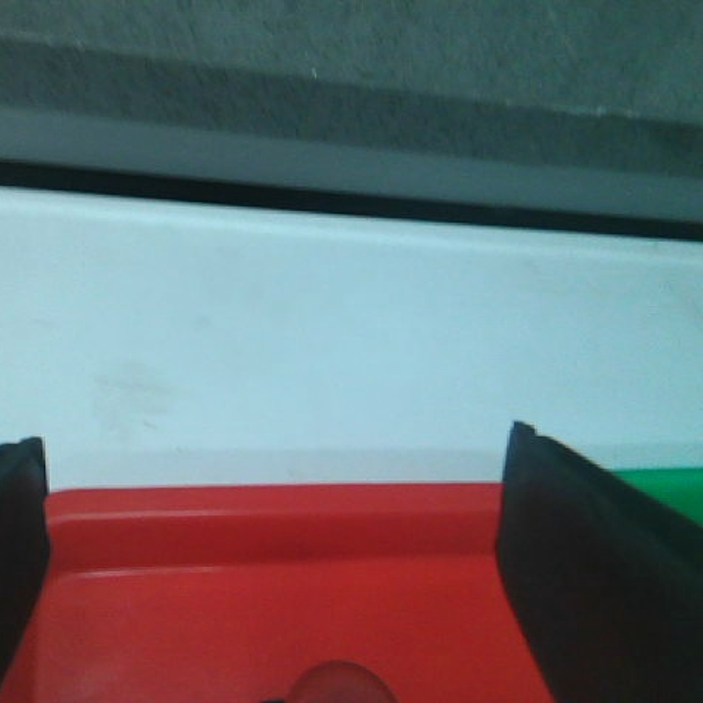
For avoiding the red tray near <186, 593>, which lateral direction is correct for the gripper? Answer in JSON.
=> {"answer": "right"}
Picture the gripper moving 30 cm forward the way it points: would its fingertips end up past the red tray near <186, 593>? Answer in JSON.
=> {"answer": true}
